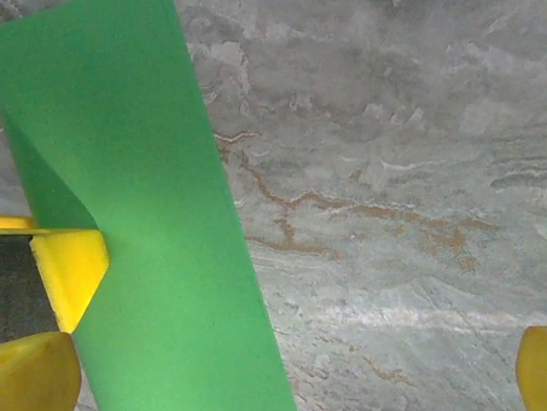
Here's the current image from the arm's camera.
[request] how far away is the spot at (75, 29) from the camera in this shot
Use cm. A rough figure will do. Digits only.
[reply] 18
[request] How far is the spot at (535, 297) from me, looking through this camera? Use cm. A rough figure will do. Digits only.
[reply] 12
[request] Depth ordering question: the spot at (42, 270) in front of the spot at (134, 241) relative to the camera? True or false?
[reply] true
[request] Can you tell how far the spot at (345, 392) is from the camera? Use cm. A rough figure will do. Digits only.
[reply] 16
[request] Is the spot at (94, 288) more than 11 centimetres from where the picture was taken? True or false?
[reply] true
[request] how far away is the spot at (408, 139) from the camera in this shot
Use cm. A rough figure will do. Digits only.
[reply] 12
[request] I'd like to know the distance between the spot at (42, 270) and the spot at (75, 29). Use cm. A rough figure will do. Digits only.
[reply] 9
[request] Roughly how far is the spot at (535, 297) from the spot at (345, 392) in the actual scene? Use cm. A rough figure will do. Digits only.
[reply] 7
